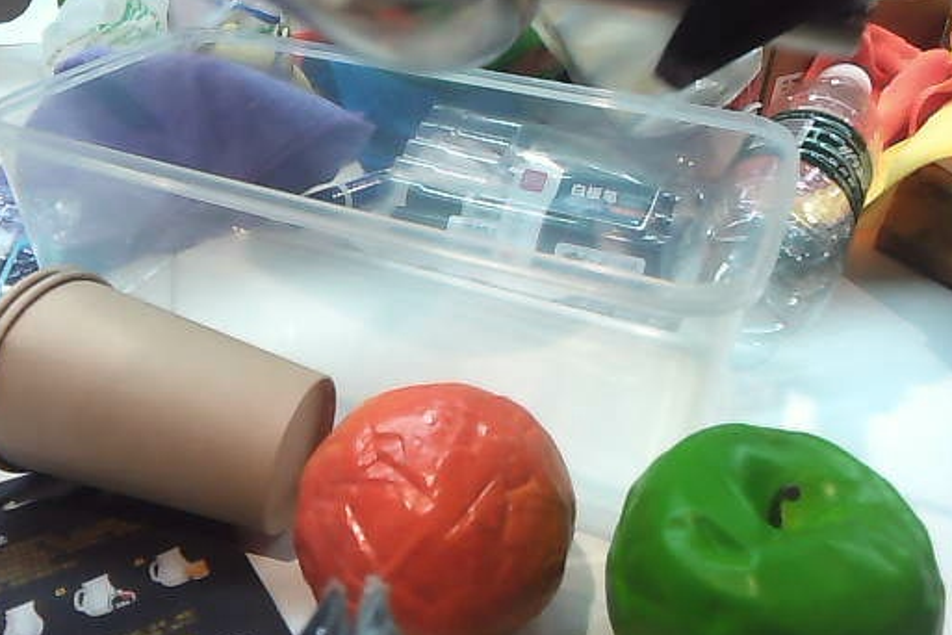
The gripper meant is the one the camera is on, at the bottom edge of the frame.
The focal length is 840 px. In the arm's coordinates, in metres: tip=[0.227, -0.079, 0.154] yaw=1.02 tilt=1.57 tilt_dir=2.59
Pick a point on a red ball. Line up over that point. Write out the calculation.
Red ball: pixel (433, 513)
Where the gripper would land: below the picture
Gap right in the picture ≈ 0.007 m
Gap up in the picture ≈ 0.089 m
Picture right, in the arm's axes = (cos(yaw), sin(yaw)) = (cos(1.02), sin(1.02)) = (0.523, 0.852)
Picture up, in the arm's axes = (-sin(yaw), cos(yaw)) = (-0.852, 0.523)
Move = gap right × picture right + gap up × picture up = 0.007 × (0.523, 0.852) + 0.089 × (-0.852, 0.523) = (-0.072, 0.053) m
New position = tip + move = (0.227, -0.079) + (-0.072, 0.053) = (0.155, -0.026) m
Distance to move = √((-0.072)² + 0.053²) = 0.089 m
Lined up before moving (within 0.02 m)? 0.089 ≥ 0.02, so no
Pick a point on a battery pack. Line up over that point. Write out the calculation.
Battery pack: pixel (553, 197)
Where the gripper would land: below the picture
Gap right in the picture ≈ 0.065 m
Gap up in the picture ≈ 0.332 m
Picture right, in the arm's axes = (cos(yaw), sin(yaw)) = (cos(1.02), sin(1.02)) = (0.523, 0.852)
Picture up, in the arm's axes = (-sin(yaw), cos(yaw)) = (-0.852, 0.523)
Move = gap right × picture right + gap up × picture up = 0.065 × (0.523, 0.852) + 0.332 × (-0.852, 0.523) = (-0.249, 0.229) m
New position = tip + move = (0.227, -0.079) + (-0.249, 0.229) = (-0.022, 0.150) m
Distance to move = √((-0.249)² + 0.229²) = 0.338 m
Lined up before moving (within 0.02 m)? 0.338 ≥ 0.02, so no
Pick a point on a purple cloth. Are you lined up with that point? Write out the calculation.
Purple cloth: pixel (203, 121)
Where the gripper would land: below the picture
Gap right in the picture ≈ -0.112 m
Gap up in the picture ≈ 0.345 m
Picture right, in the arm's axes = (cos(yaw), sin(yaw)) = (cos(1.02), sin(1.02)) = (0.523, 0.852)
Picture up, in the arm's axes = (-sin(yaw), cos(yaw)) = (-0.852, 0.523)
Move = gap right × picture right + gap up × picture up = -0.112 × (0.523, 0.852) + 0.345 × (-0.852, 0.523) = (-0.353, 0.085) m
New position = tip + move = (0.227, -0.079) + (-0.353, 0.085) = (-0.126, 0.006) m
Distance to move = √((-0.353)² + 0.085²) = 0.363 m
Lined up (within 0.02 m)? 0.363 ≥ 0.02, so no
